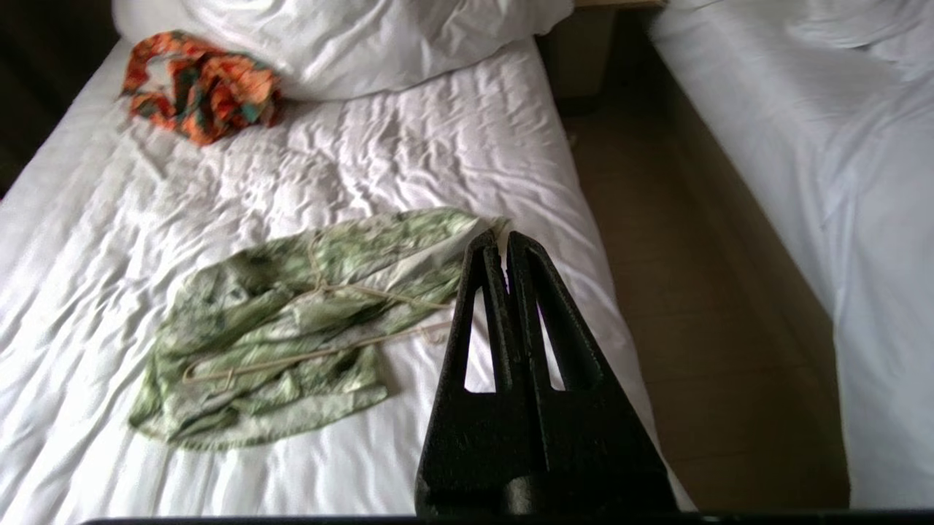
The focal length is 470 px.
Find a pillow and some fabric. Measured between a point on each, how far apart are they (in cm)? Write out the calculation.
Pillow: at (348, 48), depth ≈ 102.8 cm
Fabric: at (202, 90), depth ≈ 98.6 cm
Offset in the image plane ≈ 31.9 cm
Depth offset = 102.8 - 98.6 = 4.2 cm
Straight-line distance = √(offset in the image plane² + depth offset²) = √(31.9² + 4.2²) = 32.2 cm
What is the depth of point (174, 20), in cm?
111.5
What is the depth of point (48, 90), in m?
1.68
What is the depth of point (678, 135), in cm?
183.4
